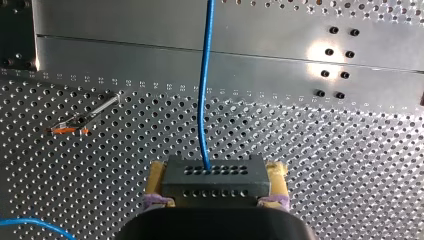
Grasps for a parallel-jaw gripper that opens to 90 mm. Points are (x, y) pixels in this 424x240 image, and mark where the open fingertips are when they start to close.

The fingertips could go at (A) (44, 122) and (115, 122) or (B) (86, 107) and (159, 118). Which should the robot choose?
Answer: A

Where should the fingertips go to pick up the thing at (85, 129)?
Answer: [[56, 120], [103, 123]]

